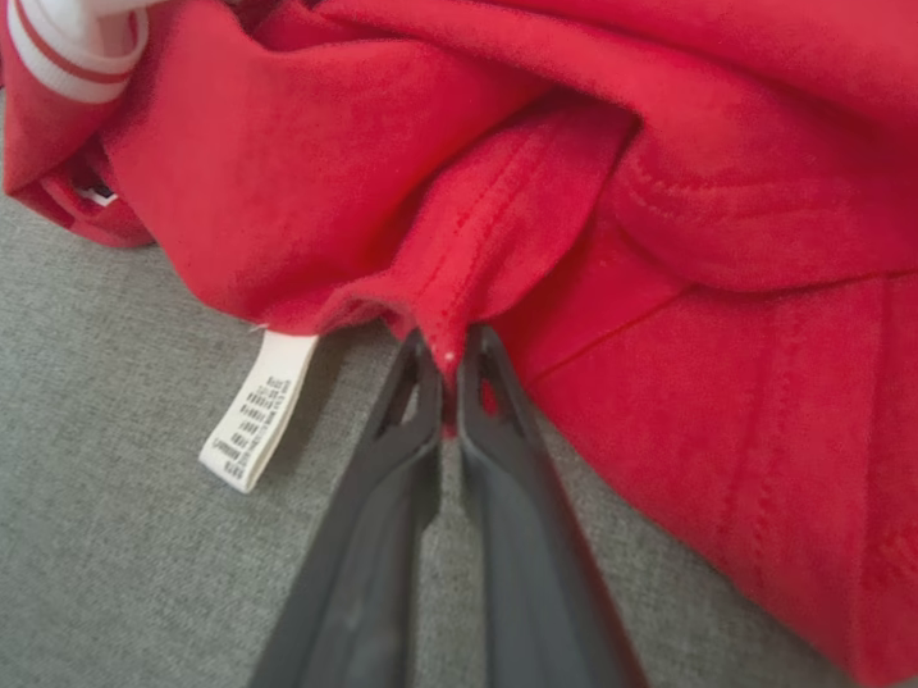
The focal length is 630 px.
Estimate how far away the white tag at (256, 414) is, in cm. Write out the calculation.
Physical size ~ 3.3 cm
Endpoints: (222, 478), (298, 338)
Apparent size = sqrt((298 - 222)**2 + (478 - 338)**2) = 159 px
Distance = focal length * physical size / apparent size = 630 * 3.3 / 159 = 13.1 cm
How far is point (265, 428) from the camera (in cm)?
13.1
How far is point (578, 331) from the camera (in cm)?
12.3
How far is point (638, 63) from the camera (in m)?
0.105
